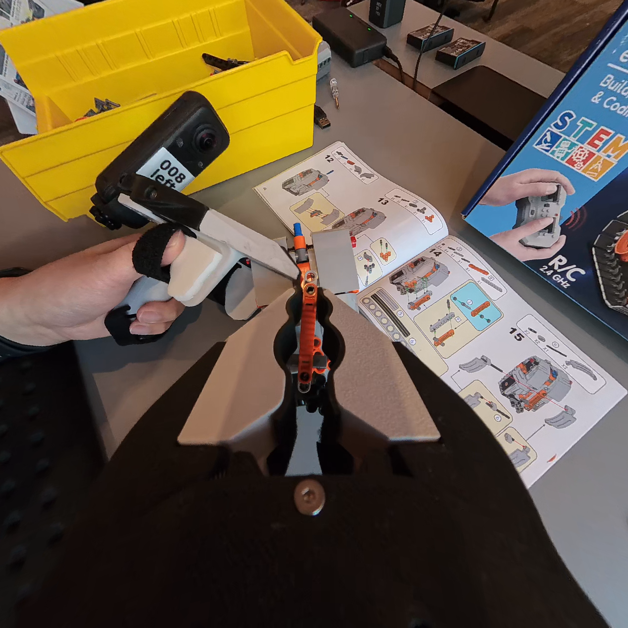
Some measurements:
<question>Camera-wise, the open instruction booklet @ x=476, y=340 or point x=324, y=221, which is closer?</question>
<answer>The open instruction booklet @ x=476, y=340.</answer>
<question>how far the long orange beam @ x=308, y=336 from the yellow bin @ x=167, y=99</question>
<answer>Approximately 239 mm.</answer>
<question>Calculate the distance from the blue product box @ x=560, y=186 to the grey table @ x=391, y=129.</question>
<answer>Approximately 219 mm.</answer>
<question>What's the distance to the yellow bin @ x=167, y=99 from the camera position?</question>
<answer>Approximately 220 mm.</answer>
